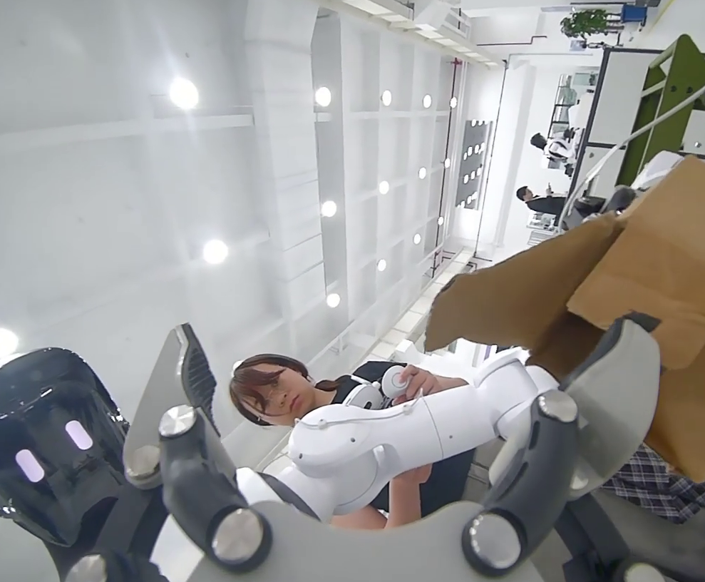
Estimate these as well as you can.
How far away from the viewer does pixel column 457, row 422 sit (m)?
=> 0.44 meters.
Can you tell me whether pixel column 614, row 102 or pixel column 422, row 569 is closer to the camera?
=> Pixel column 422, row 569.
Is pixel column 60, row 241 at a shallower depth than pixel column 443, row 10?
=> Yes.
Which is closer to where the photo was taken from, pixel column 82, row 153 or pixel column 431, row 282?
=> Pixel column 82, row 153.
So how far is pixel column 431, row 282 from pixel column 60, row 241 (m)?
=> 5.34 meters.
